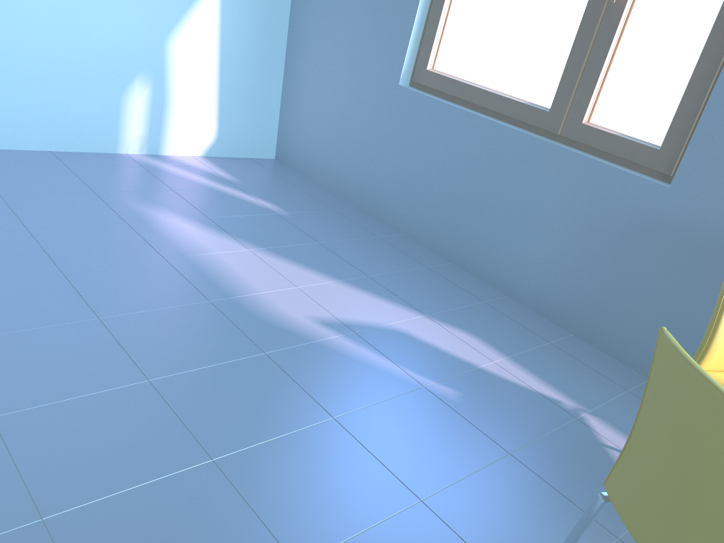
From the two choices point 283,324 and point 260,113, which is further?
point 260,113

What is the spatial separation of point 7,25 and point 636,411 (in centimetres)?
312

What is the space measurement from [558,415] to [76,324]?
156cm

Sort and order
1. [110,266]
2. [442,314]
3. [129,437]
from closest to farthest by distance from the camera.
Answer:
[129,437] → [110,266] → [442,314]

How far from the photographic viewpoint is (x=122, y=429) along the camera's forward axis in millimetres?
1573

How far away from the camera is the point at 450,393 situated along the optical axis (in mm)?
2074

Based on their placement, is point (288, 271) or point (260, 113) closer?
point (288, 271)

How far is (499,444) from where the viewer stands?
1.88 meters

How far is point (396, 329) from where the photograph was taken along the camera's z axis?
2395 mm

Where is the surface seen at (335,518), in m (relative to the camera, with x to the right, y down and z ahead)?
(-0.06, 0.57, 1.47)

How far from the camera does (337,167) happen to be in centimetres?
371

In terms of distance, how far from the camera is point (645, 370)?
2.52 m

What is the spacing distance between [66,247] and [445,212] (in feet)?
5.64

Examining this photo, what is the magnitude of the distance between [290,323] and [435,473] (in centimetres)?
79

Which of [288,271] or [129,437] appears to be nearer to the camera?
[129,437]

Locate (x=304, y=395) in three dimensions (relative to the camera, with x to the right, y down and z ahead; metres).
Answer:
(-0.17, 0.36, 1.88)

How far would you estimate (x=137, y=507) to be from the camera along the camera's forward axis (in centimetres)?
137

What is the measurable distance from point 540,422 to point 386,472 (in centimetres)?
64

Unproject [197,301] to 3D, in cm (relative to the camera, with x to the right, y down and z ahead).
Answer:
(-57, 11, 223)

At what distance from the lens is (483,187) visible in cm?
298

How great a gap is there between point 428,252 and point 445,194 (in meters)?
0.30

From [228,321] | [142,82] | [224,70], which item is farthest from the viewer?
[224,70]

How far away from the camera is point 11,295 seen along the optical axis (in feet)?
6.53
